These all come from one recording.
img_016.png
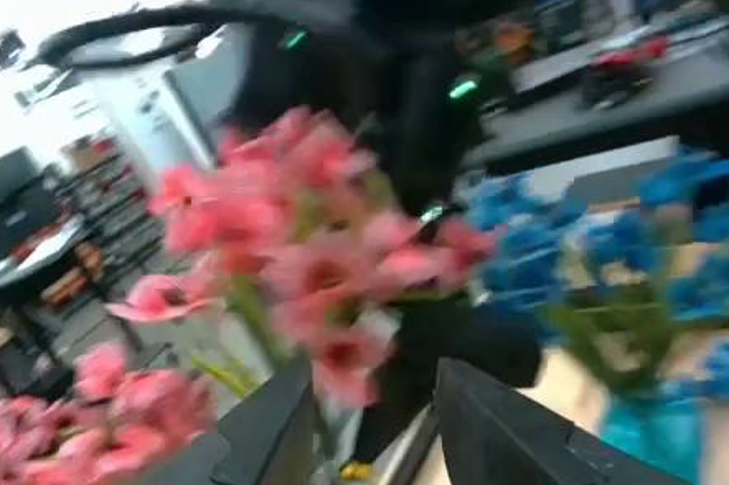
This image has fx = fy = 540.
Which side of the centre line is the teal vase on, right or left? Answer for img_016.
Right
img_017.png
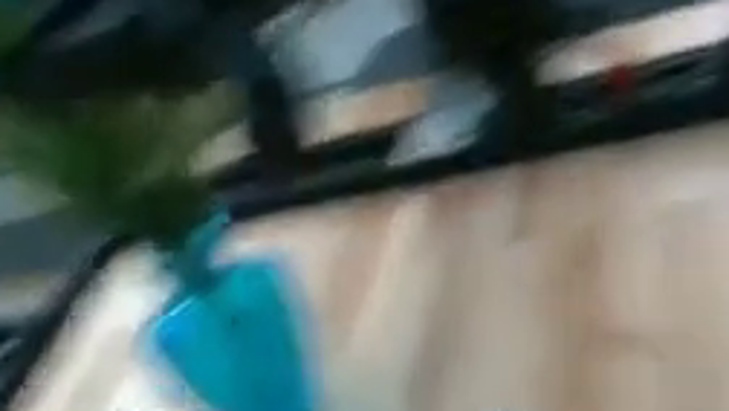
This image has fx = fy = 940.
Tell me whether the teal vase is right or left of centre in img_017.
Left
